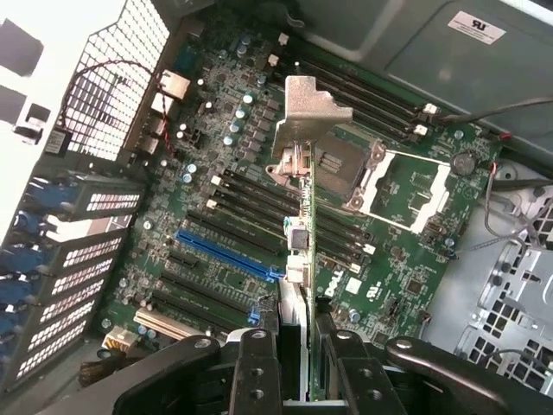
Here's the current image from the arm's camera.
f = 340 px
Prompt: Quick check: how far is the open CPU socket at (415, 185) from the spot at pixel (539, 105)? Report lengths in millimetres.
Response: Around 109 mm.

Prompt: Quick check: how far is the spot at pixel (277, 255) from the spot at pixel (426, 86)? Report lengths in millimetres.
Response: Around 200 mm.

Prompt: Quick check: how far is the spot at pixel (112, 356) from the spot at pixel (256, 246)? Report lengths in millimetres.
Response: Around 144 mm.

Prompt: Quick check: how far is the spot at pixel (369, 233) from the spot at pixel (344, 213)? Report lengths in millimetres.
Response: Around 29 mm.

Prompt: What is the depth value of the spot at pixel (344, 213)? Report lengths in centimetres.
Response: Around 31.5 cm.

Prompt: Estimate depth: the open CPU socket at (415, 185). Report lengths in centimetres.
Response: Around 31.7 cm.

